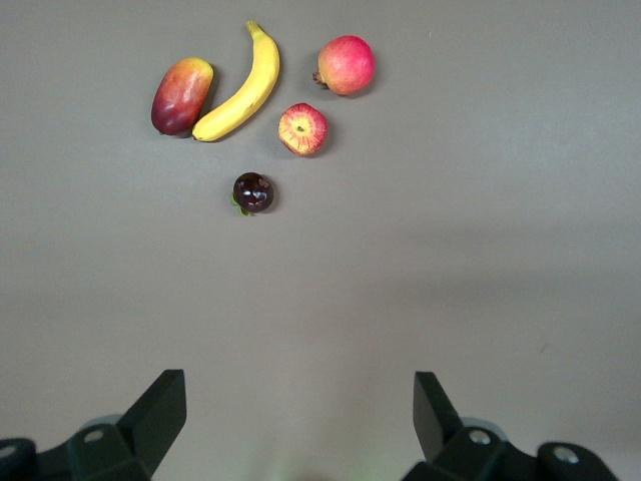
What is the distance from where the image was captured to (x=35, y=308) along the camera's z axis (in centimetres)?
66.2

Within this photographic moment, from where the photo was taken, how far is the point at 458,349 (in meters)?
0.641

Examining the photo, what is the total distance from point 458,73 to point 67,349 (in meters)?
0.789

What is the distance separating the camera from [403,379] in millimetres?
653

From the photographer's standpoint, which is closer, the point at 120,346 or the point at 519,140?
the point at 519,140

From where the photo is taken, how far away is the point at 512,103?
0.579m

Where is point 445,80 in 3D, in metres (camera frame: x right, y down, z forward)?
(0.182, -0.246, 0.579)

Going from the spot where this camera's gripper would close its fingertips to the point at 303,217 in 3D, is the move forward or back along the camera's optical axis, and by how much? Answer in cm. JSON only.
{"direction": "forward", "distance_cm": 45.7}

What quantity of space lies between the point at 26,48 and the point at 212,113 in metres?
0.319

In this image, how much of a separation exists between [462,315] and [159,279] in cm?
50.3

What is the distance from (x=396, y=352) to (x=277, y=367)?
0.201 meters

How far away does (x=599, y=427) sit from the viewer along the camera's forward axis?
2.134 feet

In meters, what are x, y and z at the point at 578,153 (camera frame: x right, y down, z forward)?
(0.388, -0.139, 0.586)

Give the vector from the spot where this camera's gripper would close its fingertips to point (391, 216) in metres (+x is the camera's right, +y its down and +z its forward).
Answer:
(0.117, -0.106, 0.450)

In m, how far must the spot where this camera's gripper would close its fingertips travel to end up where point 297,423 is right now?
0.569

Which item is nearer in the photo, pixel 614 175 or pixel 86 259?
pixel 614 175

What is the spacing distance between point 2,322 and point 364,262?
2.076 feet

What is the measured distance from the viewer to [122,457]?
0.092 metres

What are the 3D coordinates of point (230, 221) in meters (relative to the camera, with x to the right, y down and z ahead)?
(-0.150, -0.037, 0.627)

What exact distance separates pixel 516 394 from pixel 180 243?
2.013 ft

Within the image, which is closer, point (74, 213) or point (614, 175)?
point (614, 175)

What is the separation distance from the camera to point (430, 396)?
129 mm

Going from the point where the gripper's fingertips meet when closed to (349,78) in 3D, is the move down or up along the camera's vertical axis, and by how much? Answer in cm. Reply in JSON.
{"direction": "up", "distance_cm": 28.7}

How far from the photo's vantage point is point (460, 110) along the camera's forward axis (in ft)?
1.918

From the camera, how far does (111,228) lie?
2.088 ft
